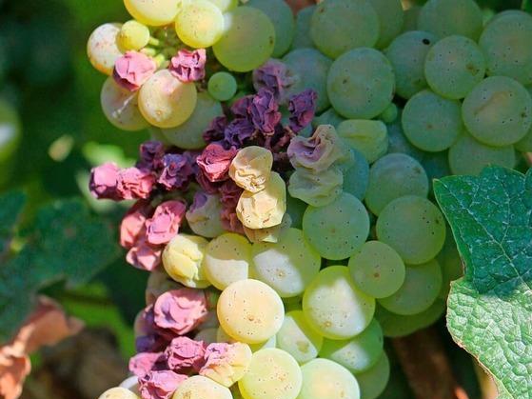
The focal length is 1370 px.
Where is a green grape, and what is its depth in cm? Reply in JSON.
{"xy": [515, 47], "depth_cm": 27.5}
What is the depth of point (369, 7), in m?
0.278
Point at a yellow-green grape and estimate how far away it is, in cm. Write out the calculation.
Location: (337, 305)
Opposite edges: (316, 276), (358, 333)
Size in the image = sqrt((358 - 316)^2 + (333 - 276)^2) = 71 px
Actual size ≈ 1.4 cm
Distance from the camera = focal length * actual size / size in the image = 1370 * 1.4 / 71 = 27.0 cm
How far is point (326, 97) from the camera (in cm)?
27.9
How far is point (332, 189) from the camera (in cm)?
25.8
